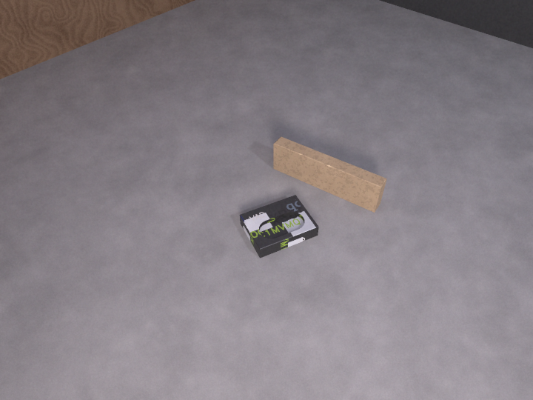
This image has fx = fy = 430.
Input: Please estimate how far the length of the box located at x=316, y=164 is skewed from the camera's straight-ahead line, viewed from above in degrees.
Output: 56 deg
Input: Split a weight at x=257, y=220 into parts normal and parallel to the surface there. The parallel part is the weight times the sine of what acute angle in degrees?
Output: 1 deg
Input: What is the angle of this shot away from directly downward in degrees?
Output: 43 deg
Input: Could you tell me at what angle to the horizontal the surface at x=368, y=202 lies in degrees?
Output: 90 deg
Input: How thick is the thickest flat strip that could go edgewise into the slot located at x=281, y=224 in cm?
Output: 2.5 cm
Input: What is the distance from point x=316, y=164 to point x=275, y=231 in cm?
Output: 9.0 cm
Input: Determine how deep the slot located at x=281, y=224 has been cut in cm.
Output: 0.5 cm
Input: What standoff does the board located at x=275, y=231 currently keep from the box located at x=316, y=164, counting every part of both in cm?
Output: 3.5 cm
